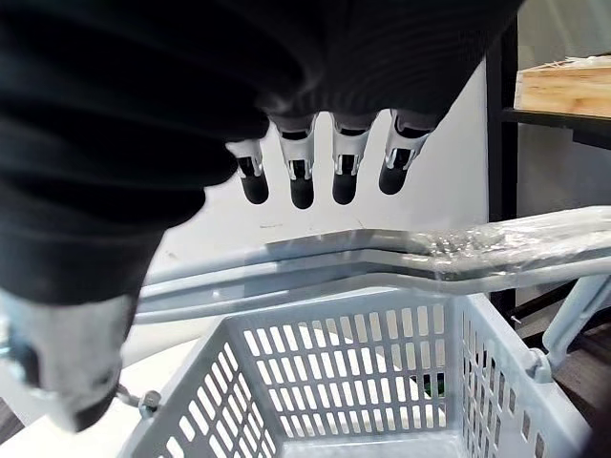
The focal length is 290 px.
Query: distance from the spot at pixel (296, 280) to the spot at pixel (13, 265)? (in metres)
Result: roughly 0.088 metres
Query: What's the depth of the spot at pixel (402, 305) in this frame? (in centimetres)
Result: roughly 29.9 centimetres
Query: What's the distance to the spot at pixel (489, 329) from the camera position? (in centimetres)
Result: roughly 21.7 centimetres
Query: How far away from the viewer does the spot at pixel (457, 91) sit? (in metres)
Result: roughly 0.075 metres
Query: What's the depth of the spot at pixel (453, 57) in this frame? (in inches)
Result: roughly 2.5 inches
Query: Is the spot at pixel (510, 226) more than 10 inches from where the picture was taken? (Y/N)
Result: N
